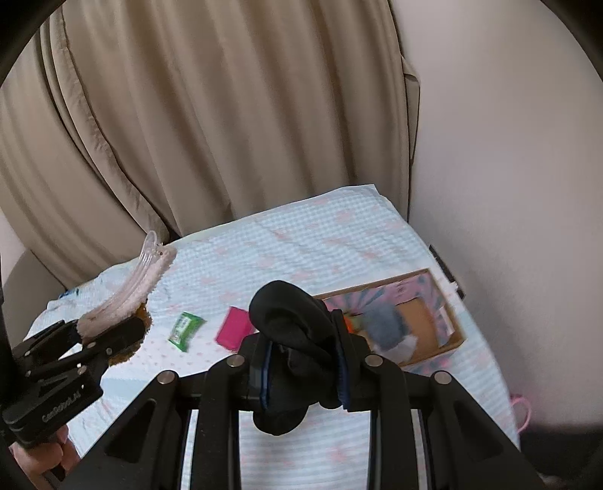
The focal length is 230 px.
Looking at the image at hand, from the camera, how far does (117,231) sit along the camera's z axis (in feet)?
2.342

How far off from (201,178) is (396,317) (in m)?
0.729

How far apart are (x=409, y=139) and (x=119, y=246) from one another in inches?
46.94

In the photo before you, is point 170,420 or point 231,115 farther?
point 231,115

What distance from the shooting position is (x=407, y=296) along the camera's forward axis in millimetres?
423

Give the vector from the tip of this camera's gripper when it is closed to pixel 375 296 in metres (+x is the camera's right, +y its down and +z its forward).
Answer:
(0.132, 0.034, 0.279)

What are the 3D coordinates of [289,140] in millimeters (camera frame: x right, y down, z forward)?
(-44, -369, 656)

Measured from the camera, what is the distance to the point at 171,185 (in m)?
0.657

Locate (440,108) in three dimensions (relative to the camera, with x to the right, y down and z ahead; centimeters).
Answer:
(35.1, -38.2, 42.0)

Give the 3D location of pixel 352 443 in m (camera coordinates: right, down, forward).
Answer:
(0.082, 0.307, 0.285)

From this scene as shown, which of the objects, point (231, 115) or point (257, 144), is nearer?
point (231, 115)

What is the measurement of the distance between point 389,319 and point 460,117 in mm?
484

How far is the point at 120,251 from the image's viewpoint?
0.781m

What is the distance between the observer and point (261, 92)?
0.531 metres

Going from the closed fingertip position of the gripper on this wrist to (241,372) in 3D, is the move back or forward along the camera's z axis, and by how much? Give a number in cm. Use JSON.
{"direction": "back", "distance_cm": 5.7}

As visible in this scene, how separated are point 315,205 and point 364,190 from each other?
172 millimetres

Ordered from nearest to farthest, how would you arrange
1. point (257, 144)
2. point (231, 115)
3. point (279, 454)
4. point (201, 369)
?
1. point (279, 454)
2. point (201, 369)
3. point (231, 115)
4. point (257, 144)

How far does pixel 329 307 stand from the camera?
1.368 ft

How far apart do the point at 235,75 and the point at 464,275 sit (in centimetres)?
89.4

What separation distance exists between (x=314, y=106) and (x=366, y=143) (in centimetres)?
22.8

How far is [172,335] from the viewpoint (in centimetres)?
48.3

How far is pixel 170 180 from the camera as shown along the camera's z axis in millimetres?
644

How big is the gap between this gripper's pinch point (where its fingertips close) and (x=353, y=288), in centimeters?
28.0

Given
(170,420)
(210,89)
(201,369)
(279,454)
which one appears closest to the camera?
(170,420)

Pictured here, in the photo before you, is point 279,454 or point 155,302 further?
point 155,302

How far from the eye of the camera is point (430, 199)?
0.654 m

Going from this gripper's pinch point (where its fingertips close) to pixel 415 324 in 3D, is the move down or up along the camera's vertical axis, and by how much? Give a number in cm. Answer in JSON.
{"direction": "down", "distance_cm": 9.4}
